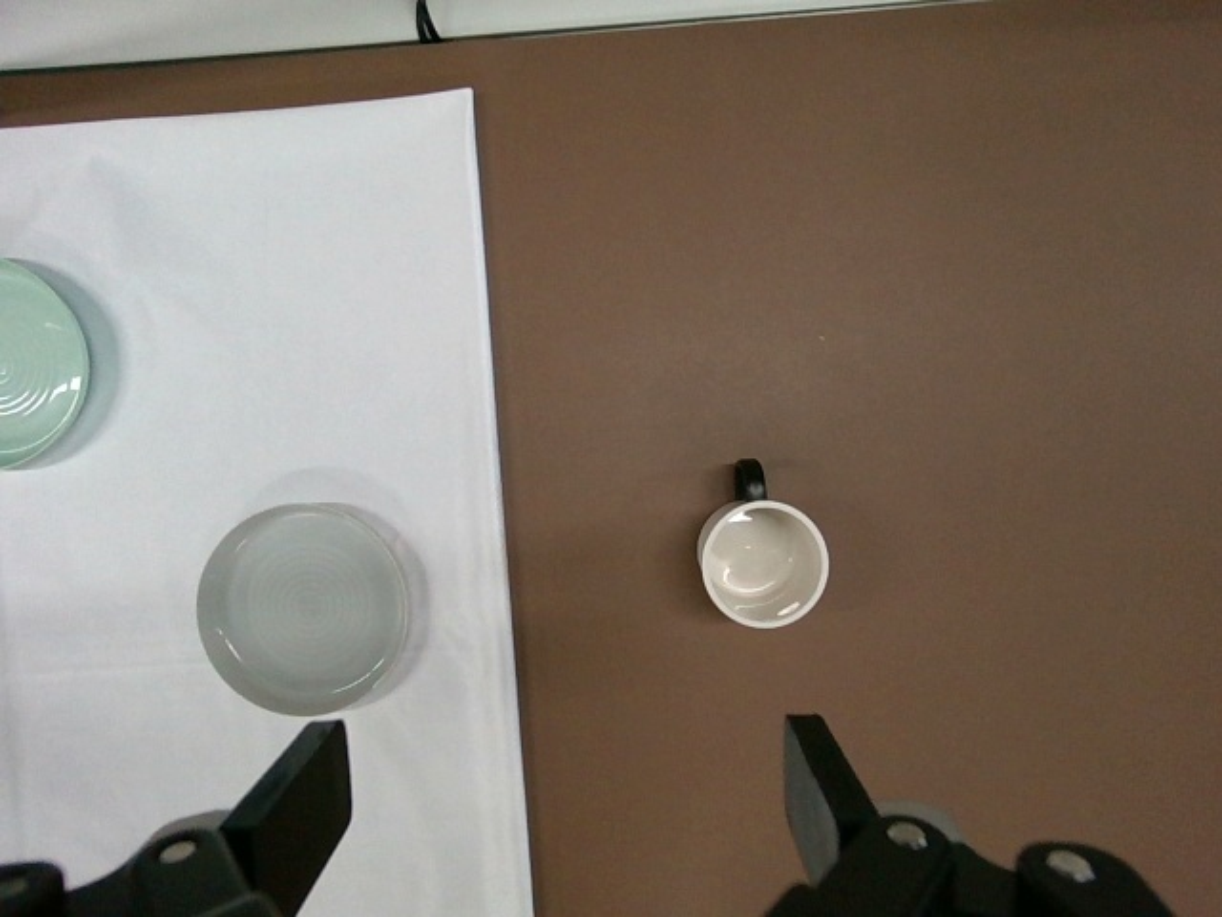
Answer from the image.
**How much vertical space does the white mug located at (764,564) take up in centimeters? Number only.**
5.3

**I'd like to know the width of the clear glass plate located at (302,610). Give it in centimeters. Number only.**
18.7

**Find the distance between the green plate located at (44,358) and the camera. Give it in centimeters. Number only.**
64.4

